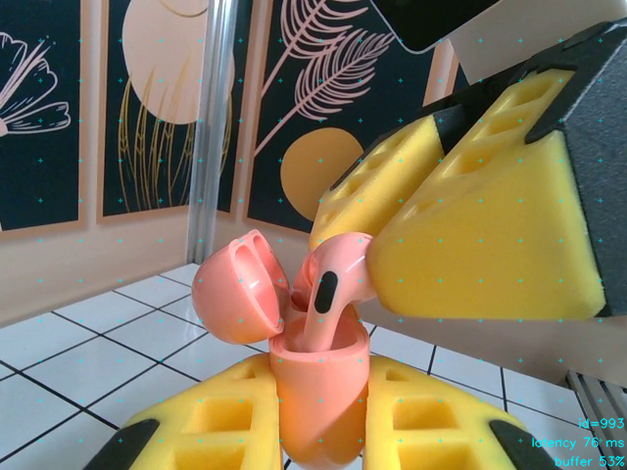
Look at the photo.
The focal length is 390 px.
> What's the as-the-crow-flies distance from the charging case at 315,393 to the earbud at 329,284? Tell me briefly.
Approximately 21 mm.
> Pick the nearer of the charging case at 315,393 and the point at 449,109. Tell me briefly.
The charging case at 315,393, it seems.
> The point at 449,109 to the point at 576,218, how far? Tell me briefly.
roughly 69 mm
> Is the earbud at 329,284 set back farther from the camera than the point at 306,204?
No.
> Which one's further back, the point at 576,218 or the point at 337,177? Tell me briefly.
The point at 337,177 is further.
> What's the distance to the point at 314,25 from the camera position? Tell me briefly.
About 691 mm from the camera.
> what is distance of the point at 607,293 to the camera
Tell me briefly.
67 mm from the camera.
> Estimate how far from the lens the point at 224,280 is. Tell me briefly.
75 mm from the camera.
